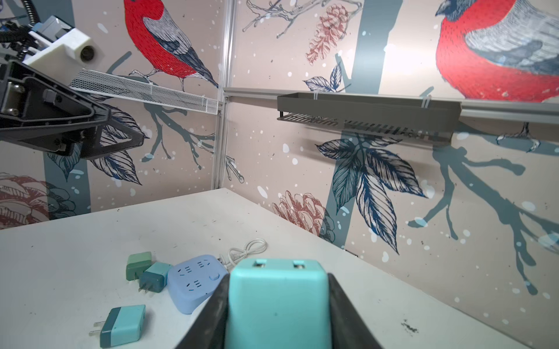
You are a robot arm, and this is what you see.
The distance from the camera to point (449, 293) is 18.8 in.
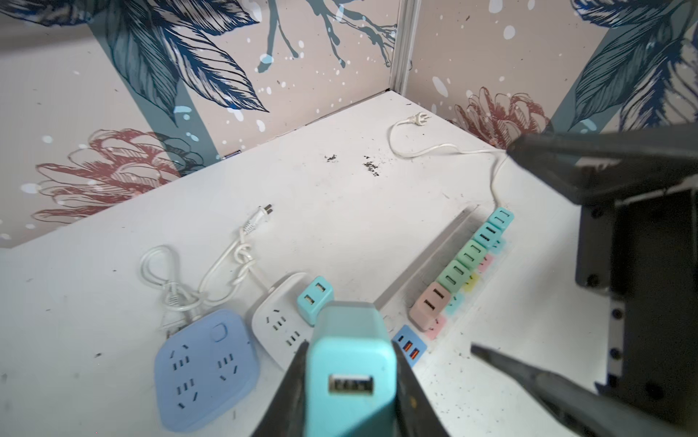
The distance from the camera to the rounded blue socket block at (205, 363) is 10.8 in.
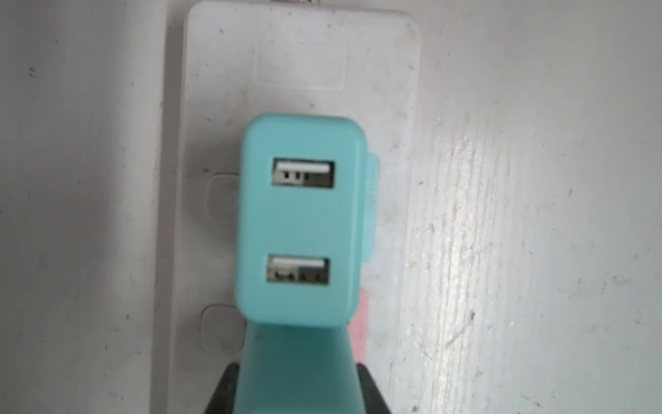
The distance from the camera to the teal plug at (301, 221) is 2.8 in.
